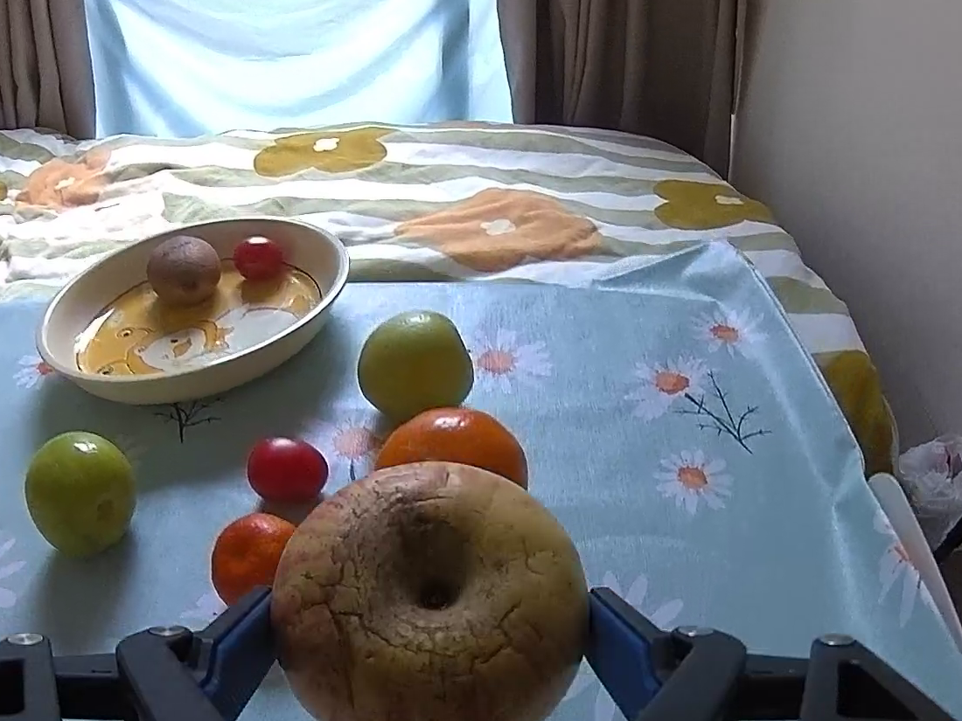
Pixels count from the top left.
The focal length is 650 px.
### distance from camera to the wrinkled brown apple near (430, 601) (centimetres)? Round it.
about 12 cm

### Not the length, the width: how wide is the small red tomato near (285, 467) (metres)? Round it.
about 0.04 m

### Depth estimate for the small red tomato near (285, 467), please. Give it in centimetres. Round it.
about 28 cm

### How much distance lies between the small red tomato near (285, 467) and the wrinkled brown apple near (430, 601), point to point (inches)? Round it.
about 7 in

